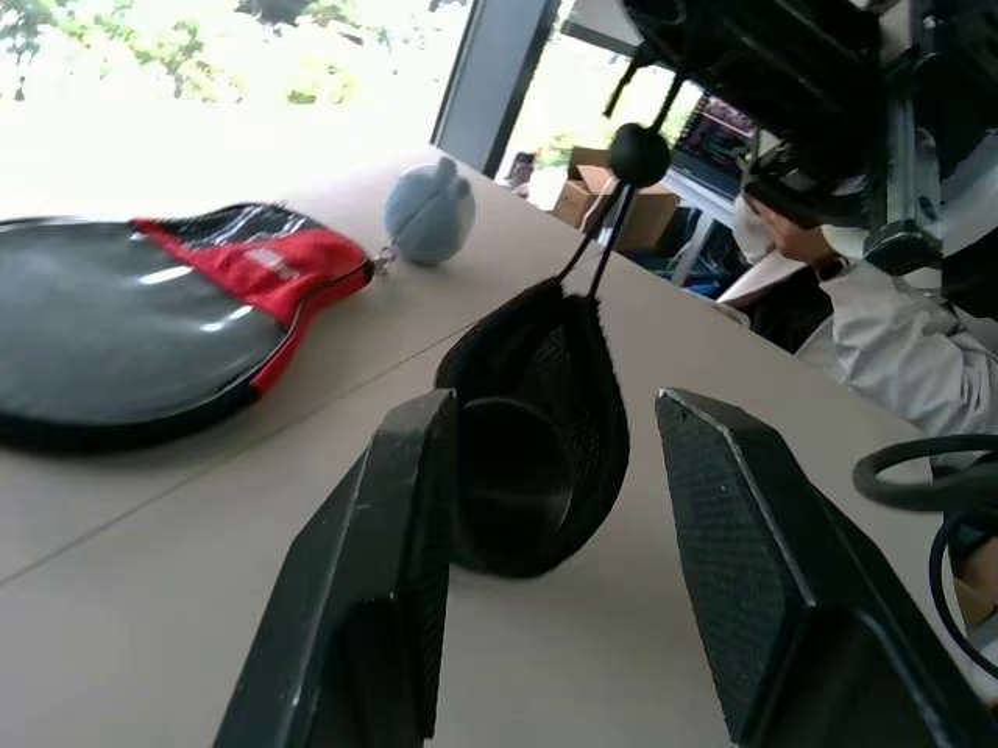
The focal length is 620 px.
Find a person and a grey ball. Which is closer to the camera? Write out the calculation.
Person: pixel (888, 328), depth ≈ 73.6 cm
Grey ball: pixel (429, 211), depth ≈ 47.1 cm
Compare the depths: 47.1 < 73.6
Closer to the camera: grey ball
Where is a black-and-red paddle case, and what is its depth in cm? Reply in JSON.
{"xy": [142, 321], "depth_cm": 32.2}
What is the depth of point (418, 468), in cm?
7.2
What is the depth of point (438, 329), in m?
0.45
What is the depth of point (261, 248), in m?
0.40
